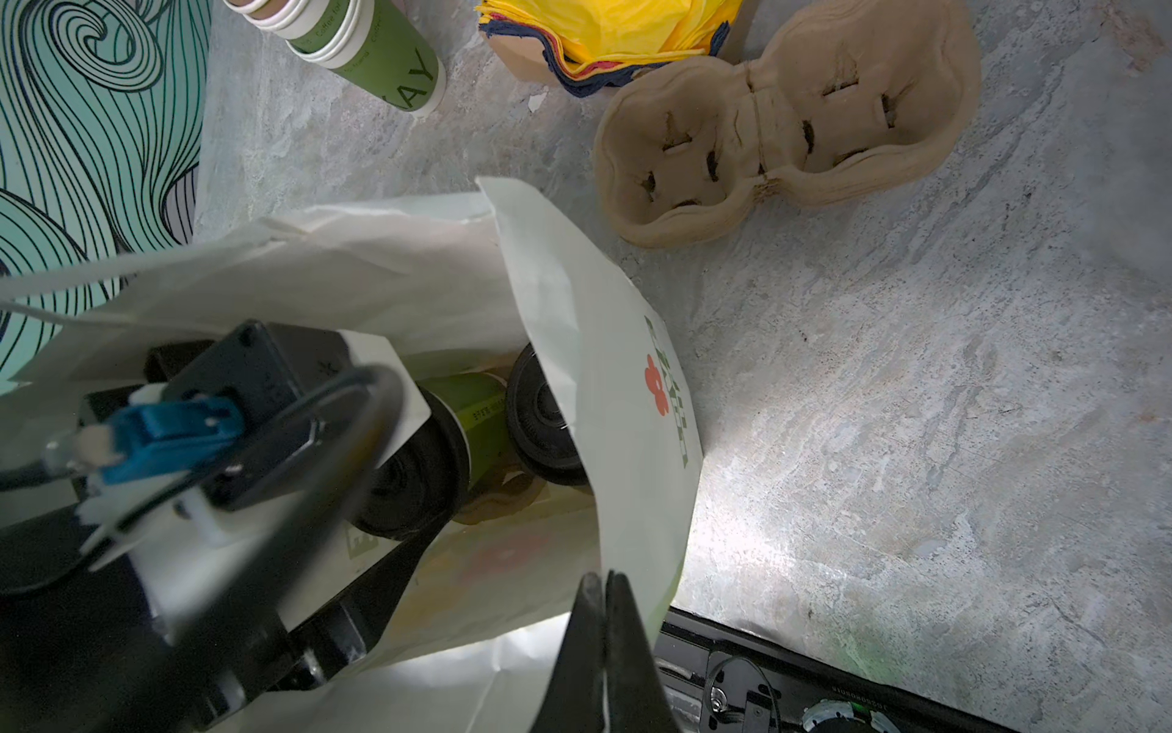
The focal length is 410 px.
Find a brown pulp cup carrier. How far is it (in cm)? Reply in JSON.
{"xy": [824, 123], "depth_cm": 28.0}
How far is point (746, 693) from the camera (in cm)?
29.9
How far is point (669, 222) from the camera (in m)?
0.280
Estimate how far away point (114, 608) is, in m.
0.100
